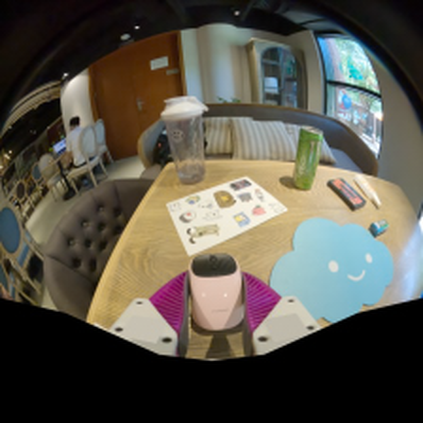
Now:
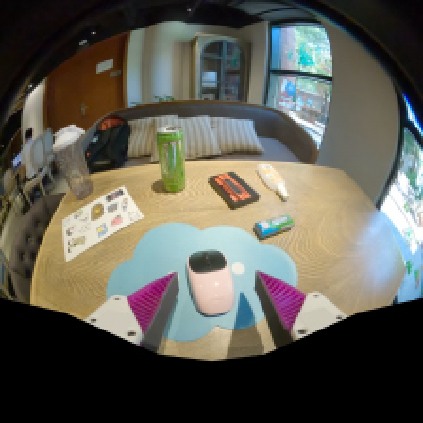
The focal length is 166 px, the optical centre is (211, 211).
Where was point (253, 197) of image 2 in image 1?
[363, 202]
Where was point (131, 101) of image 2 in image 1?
hidden
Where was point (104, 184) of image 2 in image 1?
[217, 172]
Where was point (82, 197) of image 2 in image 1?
[192, 182]
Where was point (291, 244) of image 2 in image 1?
[388, 242]
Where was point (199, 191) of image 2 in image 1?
[323, 192]
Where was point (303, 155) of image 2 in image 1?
[366, 169]
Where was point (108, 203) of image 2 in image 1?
[236, 191]
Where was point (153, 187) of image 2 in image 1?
[282, 182]
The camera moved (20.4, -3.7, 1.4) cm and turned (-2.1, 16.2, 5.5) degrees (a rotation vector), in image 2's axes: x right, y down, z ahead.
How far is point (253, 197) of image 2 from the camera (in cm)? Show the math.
In image 1: (363, 202)
Lens distortion: too large to triangulate
Estimated depth ≈ 37.8 cm
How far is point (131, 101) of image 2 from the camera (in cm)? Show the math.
In image 1: hidden, so can't triangulate
Estimated depth ≈ 196.4 cm
